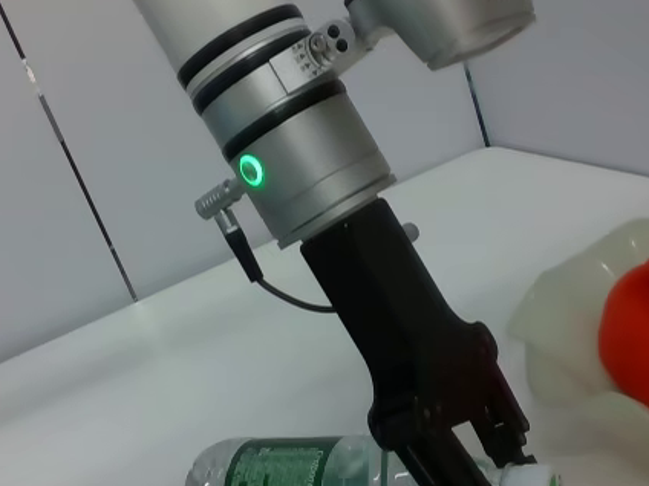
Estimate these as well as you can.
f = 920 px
[request] Pixel 515,136 or pixel 611,257, which one's closer?
(a) pixel 515,136
(b) pixel 611,257
[reply] b
[request] Is it the case that pixel 147,262 is closer to the camera than pixel 190,414?
(a) No
(b) Yes
[reply] a
[request] Estimate the camera's range to pixel 639,309.
(a) 244 millimeters
(b) 871 millimeters
(c) 461 millimeters
[reply] c
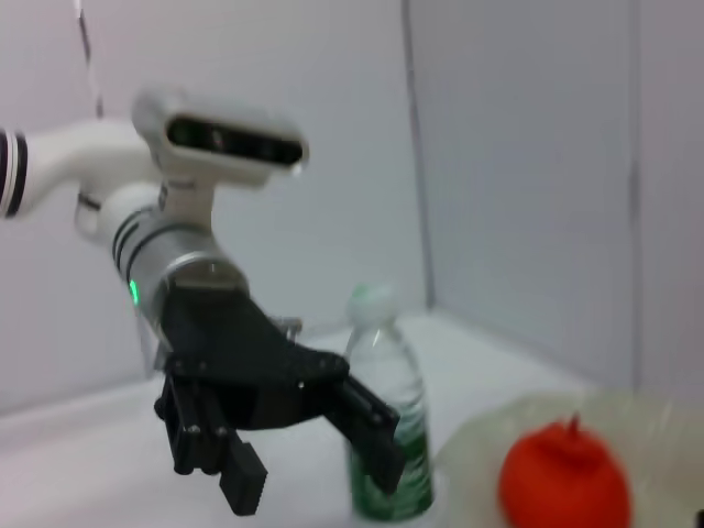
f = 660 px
[request] Pixel 84,284 or the orange at 563,484, which one's closer?
(a) pixel 84,284
(b) the orange at 563,484
[reply] b
[request] Is it the case that pixel 348,135 is closer to the camera than the bottle at 414,464?
(a) No
(b) Yes
[reply] a
[request] Estimate the camera's range to pixel 384,145.
(a) 928 millimeters
(b) 1933 millimeters
(c) 4028 millimeters
(d) 8395 millimeters
[reply] a
